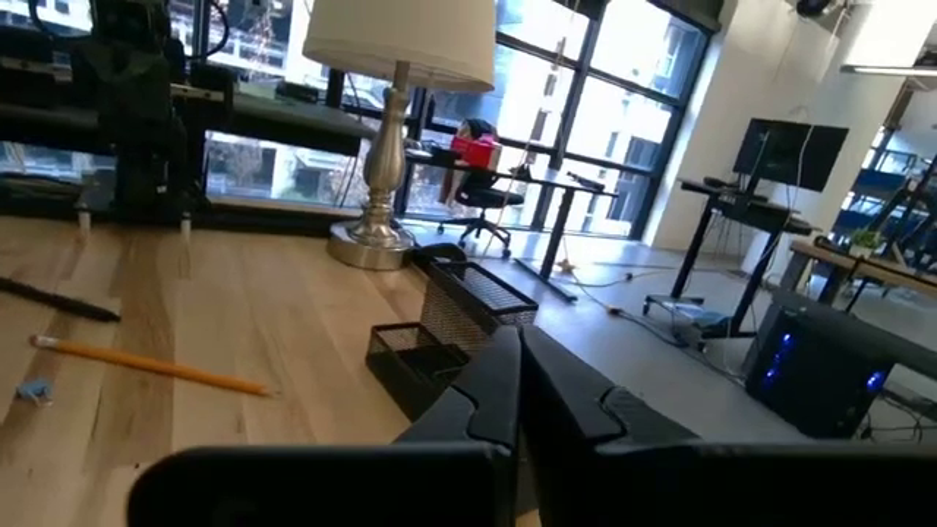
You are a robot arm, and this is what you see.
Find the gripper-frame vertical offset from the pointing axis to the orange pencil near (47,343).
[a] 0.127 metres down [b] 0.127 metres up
a
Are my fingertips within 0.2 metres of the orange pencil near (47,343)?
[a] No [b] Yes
a
